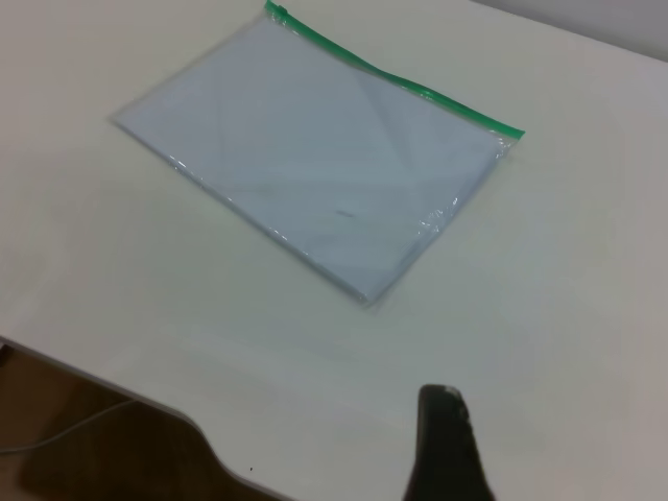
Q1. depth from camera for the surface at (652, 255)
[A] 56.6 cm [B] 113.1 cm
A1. [A]

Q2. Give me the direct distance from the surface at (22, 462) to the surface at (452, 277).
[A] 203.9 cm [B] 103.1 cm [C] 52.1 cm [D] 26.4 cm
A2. [B]

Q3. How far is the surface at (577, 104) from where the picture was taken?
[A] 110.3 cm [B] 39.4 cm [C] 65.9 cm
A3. [C]

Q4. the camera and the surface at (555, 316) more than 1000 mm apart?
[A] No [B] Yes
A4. [A]

